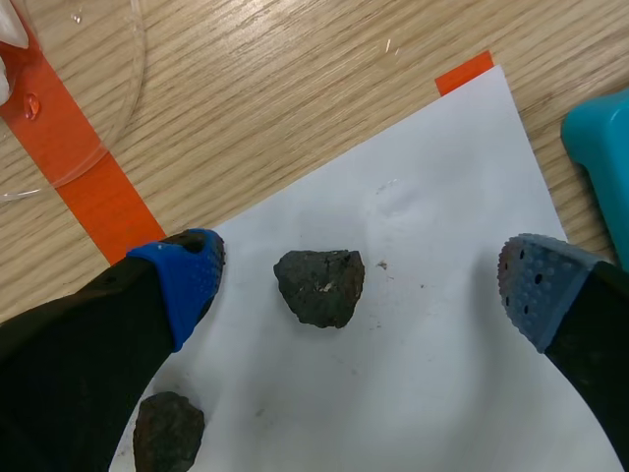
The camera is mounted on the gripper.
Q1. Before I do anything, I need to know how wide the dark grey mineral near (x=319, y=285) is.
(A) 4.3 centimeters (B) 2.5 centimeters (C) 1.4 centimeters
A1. B

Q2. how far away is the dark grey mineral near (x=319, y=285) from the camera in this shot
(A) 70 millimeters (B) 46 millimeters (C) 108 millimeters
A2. C

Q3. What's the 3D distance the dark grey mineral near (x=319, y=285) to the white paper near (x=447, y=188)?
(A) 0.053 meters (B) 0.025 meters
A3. A

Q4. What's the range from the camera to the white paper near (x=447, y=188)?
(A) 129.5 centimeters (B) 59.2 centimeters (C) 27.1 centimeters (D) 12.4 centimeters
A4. D

